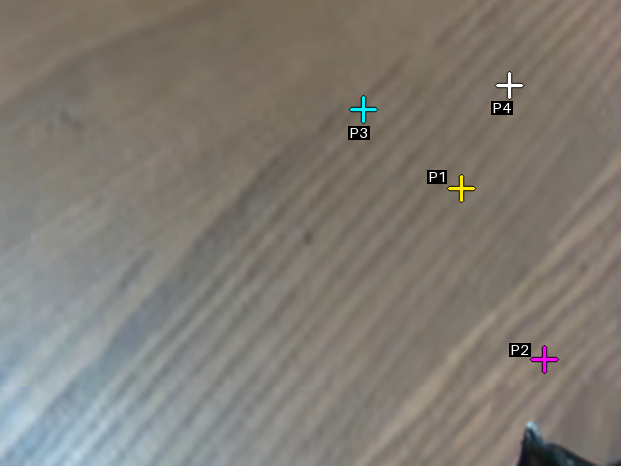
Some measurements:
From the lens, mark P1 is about 15.0 in away.
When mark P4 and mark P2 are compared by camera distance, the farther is mark P4.
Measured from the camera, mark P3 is 15.1 in away.
